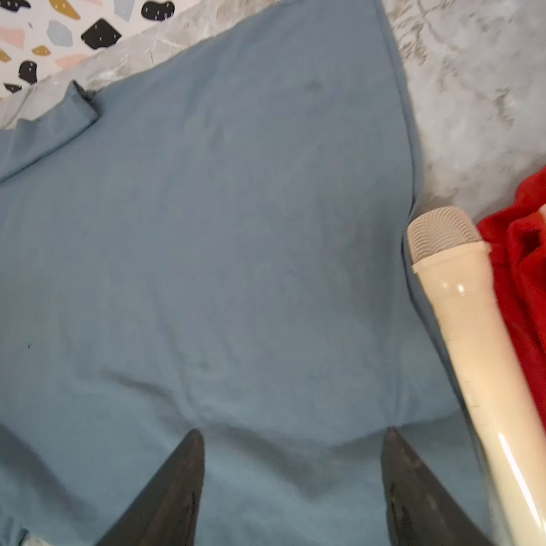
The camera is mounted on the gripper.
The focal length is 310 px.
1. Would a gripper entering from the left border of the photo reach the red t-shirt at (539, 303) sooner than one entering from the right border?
no
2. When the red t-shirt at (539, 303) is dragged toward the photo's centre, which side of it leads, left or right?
left
